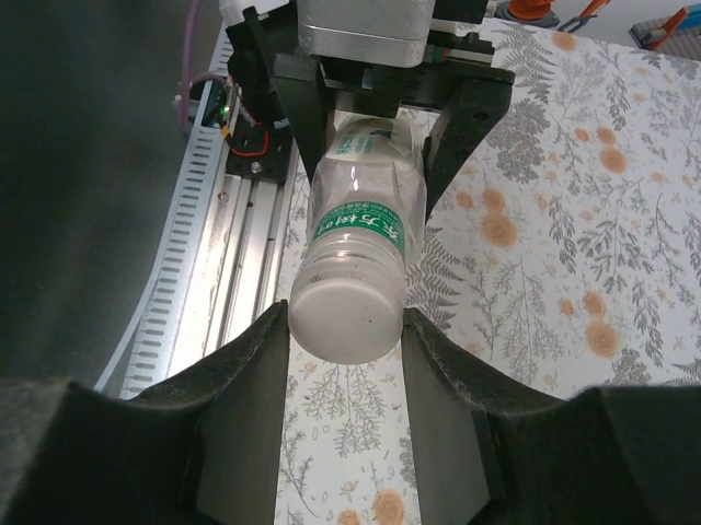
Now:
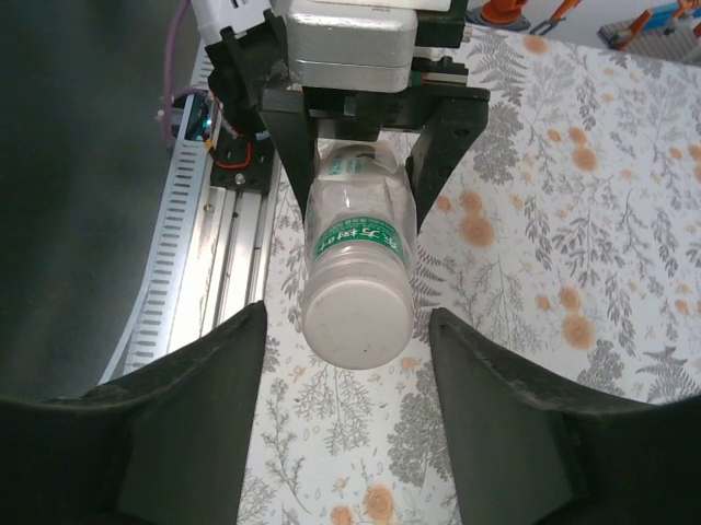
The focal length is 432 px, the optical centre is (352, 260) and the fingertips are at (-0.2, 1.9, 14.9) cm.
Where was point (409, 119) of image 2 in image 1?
[429, 98]
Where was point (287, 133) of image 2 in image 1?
[298, 103]
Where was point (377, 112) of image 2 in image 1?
[395, 87]
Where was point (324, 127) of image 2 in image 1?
[342, 99]
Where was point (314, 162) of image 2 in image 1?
[326, 135]
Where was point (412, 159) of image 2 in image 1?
[430, 140]
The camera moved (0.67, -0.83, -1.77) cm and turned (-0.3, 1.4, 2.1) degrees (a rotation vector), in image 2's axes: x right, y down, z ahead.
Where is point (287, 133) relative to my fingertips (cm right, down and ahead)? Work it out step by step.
Match in image 1: (298, 103)
Lens distortion: small
With the camera's turn undone = (298, 103) rotated by (0.3, -1.4, -2.1) degrees = (281, 102)
Shift in y = 102 - 133 = -31 px
Pixels from centre = 102 - 260 = -158 px
Depth = (focal length * move down - pixels from centre * move ahead) / shift = (432 * (-0.83) - (-158) * (-1.77)) / (-31) = (-358.56 - 279.66) / (-31) = -638.22 / (-31) = 20.6 cm
Right of the camera = (x - centre x) * depth / focal length = (287 - 352) * 20.6 / 432 = -3.1 cm
Down from the camera = (y - centre y) * depth / focal length = (133 - 260) * 20.6 / 432 = -6.1 cm
From the fingertips = (right, down, depth) - fingertips = (-3.1, -6.1, 20.6) - (-0.2, 1.9, 14.9) = (-2.9, -8.0, 5.7) cm
Would closing now pinch that exact spot? no
